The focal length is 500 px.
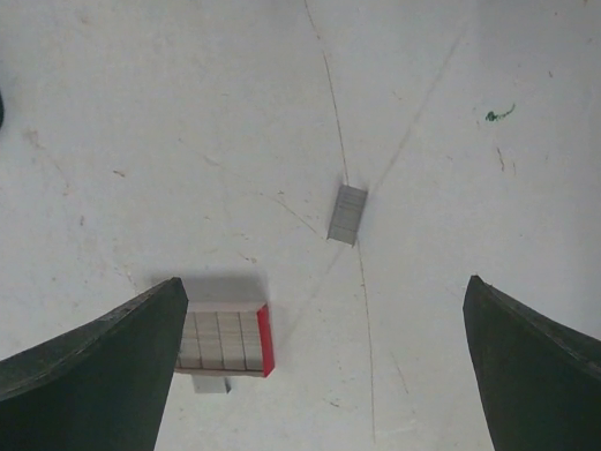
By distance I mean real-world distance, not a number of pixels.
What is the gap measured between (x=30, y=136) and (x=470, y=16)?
231 mm

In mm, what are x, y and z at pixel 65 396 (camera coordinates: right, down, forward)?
(-38, 28, 82)

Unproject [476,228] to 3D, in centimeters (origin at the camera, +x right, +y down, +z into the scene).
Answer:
(7.8, 0.2, 21.5)

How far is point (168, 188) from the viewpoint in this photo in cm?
25.7

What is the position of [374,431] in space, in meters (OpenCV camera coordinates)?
(0.038, 0.106, 0.249)

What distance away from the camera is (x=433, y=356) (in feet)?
0.761

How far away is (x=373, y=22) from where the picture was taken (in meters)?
0.212

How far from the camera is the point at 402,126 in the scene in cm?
21.6

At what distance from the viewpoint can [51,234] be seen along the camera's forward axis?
285 mm

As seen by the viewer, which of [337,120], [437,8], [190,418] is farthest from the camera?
[190,418]

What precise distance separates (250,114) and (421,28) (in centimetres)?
8.5

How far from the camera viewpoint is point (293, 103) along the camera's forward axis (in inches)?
9.01

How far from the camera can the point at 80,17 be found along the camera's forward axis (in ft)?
0.831

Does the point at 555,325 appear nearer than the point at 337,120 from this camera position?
Yes

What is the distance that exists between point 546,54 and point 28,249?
0.285 m

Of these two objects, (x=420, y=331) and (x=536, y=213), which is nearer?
(x=536, y=213)

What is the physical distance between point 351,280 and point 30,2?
21.4 cm

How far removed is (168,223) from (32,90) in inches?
4.00

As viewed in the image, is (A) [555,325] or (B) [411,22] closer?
(A) [555,325]

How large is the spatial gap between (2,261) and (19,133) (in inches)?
3.05

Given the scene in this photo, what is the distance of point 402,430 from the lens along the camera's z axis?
9.62 inches

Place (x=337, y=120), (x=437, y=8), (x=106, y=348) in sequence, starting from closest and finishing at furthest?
(x=106, y=348) < (x=437, y=8) < (x=337, y=120)

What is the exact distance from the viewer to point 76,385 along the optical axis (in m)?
0.086
